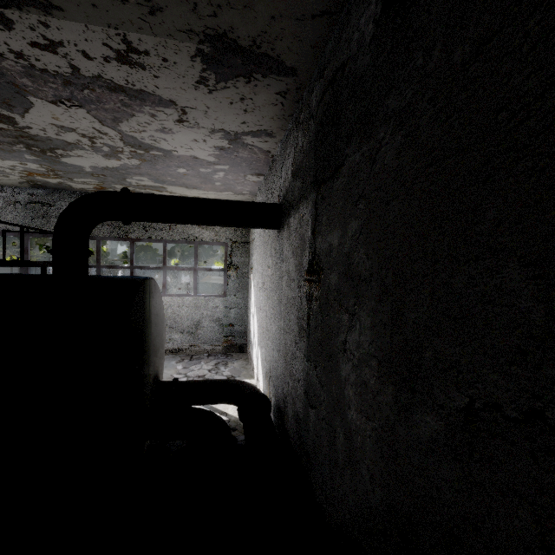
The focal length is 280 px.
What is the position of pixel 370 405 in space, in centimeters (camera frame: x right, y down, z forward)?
(80, 110, 238)

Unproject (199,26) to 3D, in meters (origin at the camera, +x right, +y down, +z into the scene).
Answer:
(-0.95, -3.05, 3.38)

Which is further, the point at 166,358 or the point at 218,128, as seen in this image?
the point at 166,358

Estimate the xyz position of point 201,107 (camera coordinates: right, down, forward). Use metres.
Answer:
(-1.40, -3.12, 5.11)

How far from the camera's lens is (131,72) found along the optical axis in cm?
422

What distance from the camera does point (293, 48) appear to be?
3.66 m

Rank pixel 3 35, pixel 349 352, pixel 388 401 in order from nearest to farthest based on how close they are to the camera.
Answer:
pixel 388 401 < pixel 349 352 < pixel 3 35

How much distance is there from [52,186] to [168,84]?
30.6 ft

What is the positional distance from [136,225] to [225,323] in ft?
18.9

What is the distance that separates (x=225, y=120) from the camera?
5547 mm

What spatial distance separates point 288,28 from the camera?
336 centimetres

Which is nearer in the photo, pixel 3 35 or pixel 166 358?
pixel 3 35

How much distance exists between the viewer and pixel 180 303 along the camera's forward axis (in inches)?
486

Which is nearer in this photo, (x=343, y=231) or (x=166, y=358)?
(x=343, y=231)

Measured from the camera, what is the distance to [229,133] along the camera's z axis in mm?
6082

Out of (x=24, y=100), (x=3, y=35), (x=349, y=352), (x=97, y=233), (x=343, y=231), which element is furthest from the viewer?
(x=97, y=233)

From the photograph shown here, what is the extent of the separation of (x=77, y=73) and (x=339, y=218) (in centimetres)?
467

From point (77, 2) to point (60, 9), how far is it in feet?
0.96

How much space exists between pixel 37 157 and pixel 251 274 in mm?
7589

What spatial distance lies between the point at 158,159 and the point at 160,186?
2.73 m

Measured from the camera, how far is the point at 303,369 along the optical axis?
168 inches

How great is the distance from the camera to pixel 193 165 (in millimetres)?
8031

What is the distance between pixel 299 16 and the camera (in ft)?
10.5
